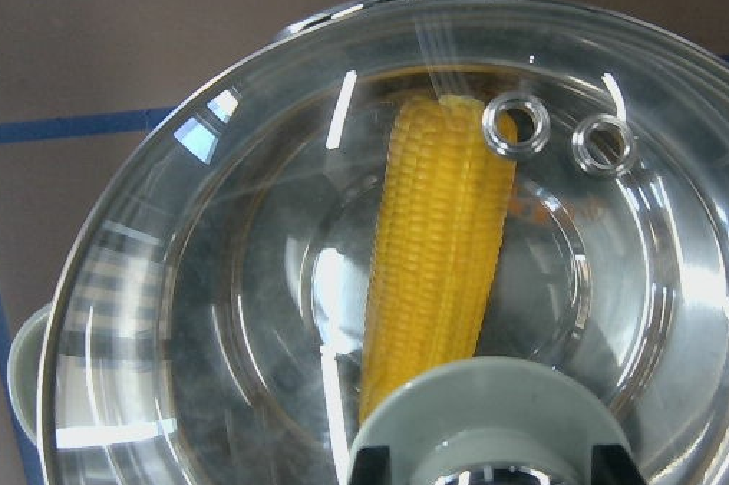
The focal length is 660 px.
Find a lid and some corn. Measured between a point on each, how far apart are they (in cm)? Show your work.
Lid: pixel (690, 266), depth ~ 25.0 cm
Corn: pixel (445, 185), depth ~ 24.5 cm
Gap across the image ~ 9.7 cm
Depth gap = 25.0 - 24.5 = 0.5 cm
Distance = sqrt(gap across the image**2 + depth gap**2) = sqrt(9.7**2 + 0.5**2) = 9.7 cm
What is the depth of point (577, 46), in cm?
19.3
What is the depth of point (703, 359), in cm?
25.4
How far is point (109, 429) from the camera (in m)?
0.19
